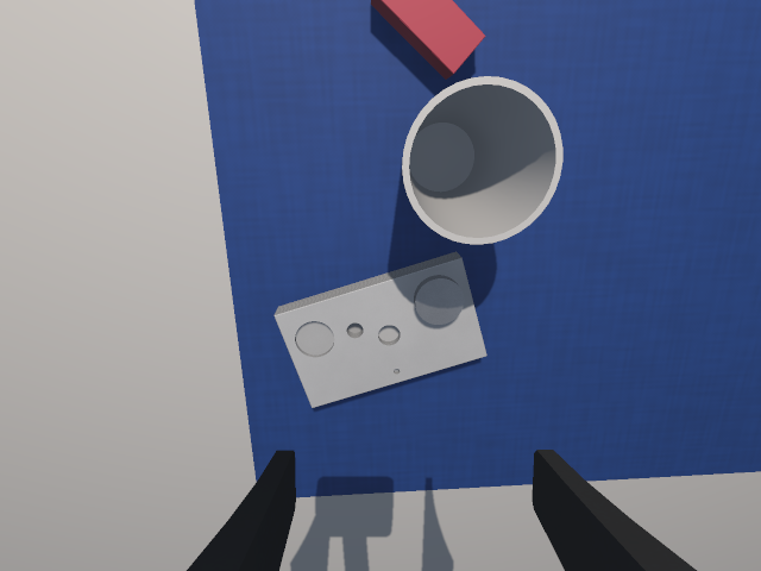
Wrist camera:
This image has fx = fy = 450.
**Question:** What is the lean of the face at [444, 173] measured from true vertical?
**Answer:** 90 deg

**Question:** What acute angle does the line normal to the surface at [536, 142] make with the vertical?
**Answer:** 84 deg

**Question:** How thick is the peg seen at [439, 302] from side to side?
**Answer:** 1.2 inches

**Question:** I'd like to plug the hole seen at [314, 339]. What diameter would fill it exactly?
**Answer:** 1.0 inches

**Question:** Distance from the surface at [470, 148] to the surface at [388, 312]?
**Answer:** 4.6 inches

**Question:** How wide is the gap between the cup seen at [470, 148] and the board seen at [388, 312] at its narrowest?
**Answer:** 1.5 inches

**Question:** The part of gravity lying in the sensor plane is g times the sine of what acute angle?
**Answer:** 18 deg

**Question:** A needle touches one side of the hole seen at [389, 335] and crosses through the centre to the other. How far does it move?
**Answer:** 0.6 inches

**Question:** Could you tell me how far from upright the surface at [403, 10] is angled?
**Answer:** 89 deg

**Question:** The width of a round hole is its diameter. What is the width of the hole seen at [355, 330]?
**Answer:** 0.4 inches

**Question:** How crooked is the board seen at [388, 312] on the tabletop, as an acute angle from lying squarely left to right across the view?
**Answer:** 17 deg

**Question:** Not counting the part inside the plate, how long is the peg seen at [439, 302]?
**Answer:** 0.3 inches

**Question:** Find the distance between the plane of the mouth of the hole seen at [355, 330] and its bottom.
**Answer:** 0.4 inches

